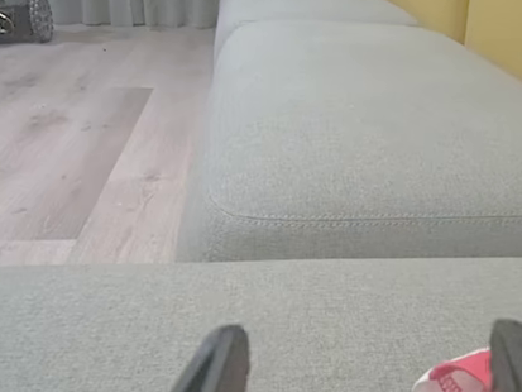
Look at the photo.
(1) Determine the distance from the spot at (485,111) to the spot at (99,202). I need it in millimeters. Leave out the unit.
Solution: 923
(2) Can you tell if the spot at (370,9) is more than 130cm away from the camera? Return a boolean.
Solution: True
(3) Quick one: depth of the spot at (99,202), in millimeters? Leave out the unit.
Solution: 1446
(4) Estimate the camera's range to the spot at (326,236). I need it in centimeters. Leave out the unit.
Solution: 57.8
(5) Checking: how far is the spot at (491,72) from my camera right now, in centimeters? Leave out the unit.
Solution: 106.1
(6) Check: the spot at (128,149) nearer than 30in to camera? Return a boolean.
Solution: False
